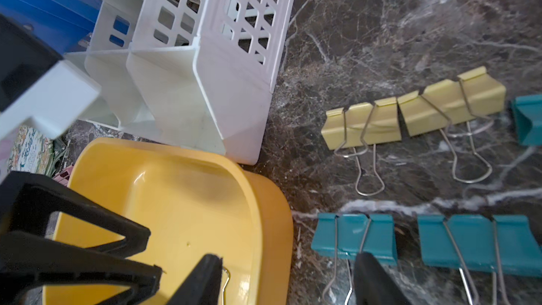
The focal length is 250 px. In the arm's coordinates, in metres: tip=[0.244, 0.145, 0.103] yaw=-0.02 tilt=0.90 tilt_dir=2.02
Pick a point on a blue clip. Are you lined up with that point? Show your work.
Blue clip: at (378, 245)
Spot straight below the gripper: (342, 248)
Error right in the image ≈ 0.021 m
Error up in the image ≈ 0.002 m
Image right, in the arm's axes = (cos(yaw), sin(yaw)) = (cos(-0.02), sin(-0.02)) = (1.000, -0.020)
Image up, in the arm's axes = (-sin(yaw), cos(yaw)) = (0.020, 1.000)
Move = error right × image right + error up × image up = 0.021 × (1.000, -0.020) + 0.002 × (0.020, 1.000) = (0.021, 0.002) m
Target = tip + move = (0.244, 0.145) + (0.021, 0.002) = (0.265, 0.147) m
Distance to move = √(0.021² + 0.002²) = 0.021 m
Lined up (within 0.02 m)? 0.021 ≥ 0.02, so no
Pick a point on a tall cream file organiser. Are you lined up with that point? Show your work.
Tall cream file organiser: at (143, 61)
Spot straight below the gripper: (342, 248)
Error right in the image ≈ -0.139 m
Error up in the image ≈ 0.129 m
Image right, in the arm's axes = (cos(yaw), sin(yaw)) = (cos(-0.02), sin(-0.02)) = (1.000, -0.020)
Image up, in the arm's axes = (-sin(yaw), cos(yaw)) = (0.020, 1.000)
Move = error right × image right + error up × image up = -0.139 × (1.000, -0.020) + 0.129 × (0.020, 1.000) = (-0.136, 0.132) m
Target = tip + move = (0.244, 0.145) + (-0.136, 0.132) = (0.108, 0.277) m
Distance to move = √((-0.136)² + 0.132²) = 0.190 m
Lined up (within 0.02 m)? 0.190 ≥ 0.02, so no
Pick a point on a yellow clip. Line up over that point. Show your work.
Yellow clip: at (485, 92)
Spot straight below the gripper: (342, 248)
Error right in the image ≈ 0.085 m
Error up in the image ≈ 0.079 m
Image right, in the arm's axes = (cos(yaw), sin(yaw)) = (cos(-0.02), sin(-0.02)) = (1.000, -0.020)
Image up, in the arm's axes = (-sin(yaw), cos(yaw)) = (0.020, 1.000)
Move = error right × image right + error up × image up = 0.085 × (1.000, -0.020) + 0.079 × (0.020, 1.000) = (0.087, 0.077) m
Target = tip + move = (0.244, 0.145) + (0.087, 0.077) = (0.331, 0.222) m
Distance to move = √(0.087² + 0.077²) = 0.116 m
Lined up before the move (within 0.02 m)? 0.116 ≥ 0.02, so no
